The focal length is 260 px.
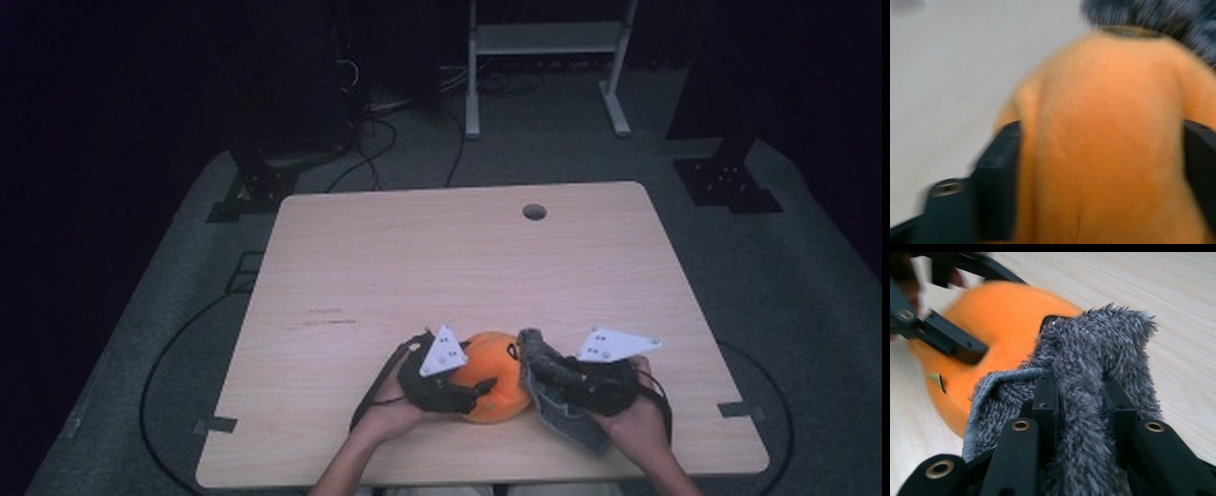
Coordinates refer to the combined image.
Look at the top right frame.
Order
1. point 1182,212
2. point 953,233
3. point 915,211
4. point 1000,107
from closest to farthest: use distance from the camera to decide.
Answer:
point 953,233 → point 1182,212 → point 915,211 → point 1000,107

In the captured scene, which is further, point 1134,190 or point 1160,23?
point 1160,23

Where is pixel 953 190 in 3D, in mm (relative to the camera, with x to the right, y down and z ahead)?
(-23, 16, 65)

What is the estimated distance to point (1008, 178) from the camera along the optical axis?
73 mm

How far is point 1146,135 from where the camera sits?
81 millimetres

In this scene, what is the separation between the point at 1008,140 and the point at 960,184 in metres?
0.022

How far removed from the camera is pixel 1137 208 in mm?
79

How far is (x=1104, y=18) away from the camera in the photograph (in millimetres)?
107

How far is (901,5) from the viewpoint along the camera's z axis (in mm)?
377

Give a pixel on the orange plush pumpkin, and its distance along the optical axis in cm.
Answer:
(1126, 157), 8.3 cm

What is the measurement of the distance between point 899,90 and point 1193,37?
25.4 centimetres

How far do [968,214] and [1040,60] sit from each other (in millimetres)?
217

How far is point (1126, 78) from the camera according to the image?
8.6 centimetres

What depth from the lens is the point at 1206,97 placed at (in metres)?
0.087

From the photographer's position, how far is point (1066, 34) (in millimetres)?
281

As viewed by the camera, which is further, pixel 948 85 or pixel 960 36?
pixel 960 36

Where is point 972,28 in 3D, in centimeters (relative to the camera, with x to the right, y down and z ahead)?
(-9.3, -11.0, 31.4)

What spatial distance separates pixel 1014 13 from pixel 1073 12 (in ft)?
0.239
